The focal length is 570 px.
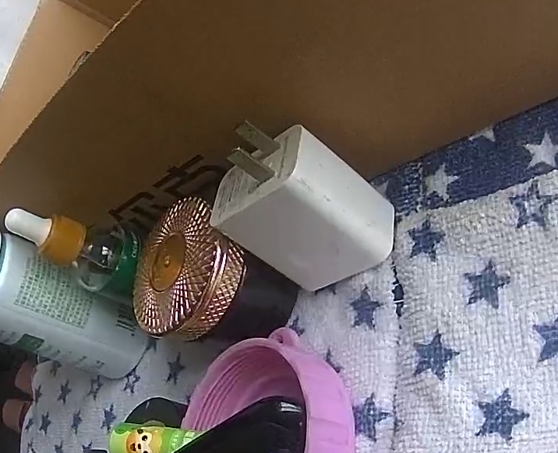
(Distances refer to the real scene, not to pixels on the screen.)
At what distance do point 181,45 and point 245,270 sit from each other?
0.271 feet

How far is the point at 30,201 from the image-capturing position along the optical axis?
238 millimetres

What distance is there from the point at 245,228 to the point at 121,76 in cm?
6.2

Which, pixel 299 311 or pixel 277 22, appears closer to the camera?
pixel 277 22

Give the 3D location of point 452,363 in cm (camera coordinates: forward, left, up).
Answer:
(15.7, -5.0, -3.7)

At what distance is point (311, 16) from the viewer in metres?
0.15

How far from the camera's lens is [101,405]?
0.967 ft

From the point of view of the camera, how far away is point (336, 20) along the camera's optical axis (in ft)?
0.50

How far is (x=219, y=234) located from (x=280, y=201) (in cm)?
3.4

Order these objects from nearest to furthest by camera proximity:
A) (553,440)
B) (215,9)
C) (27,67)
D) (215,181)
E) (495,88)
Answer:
(553,440)
(215,9)
(495,88)
(215,181)
(27,67)

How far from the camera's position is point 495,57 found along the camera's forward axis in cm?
15.9

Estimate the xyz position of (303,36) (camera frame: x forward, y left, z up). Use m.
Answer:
(0.158, -0.008, 0.054)

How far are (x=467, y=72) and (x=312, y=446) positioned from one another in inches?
4.64

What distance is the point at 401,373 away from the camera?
0.17m

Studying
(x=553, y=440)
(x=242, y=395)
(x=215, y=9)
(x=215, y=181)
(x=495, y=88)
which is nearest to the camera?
(x=553, y=440)

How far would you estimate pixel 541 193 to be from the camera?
0.16 m

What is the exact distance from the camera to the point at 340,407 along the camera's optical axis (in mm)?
169

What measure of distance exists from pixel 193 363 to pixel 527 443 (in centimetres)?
15.9

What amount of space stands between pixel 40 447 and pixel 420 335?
268 millimetres

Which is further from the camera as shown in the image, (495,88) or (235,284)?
(235,284)

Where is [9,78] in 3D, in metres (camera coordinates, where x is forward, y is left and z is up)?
(0.329, 0.162, 0.098)

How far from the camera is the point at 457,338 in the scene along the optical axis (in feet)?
0.52

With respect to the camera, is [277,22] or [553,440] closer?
[553,440]
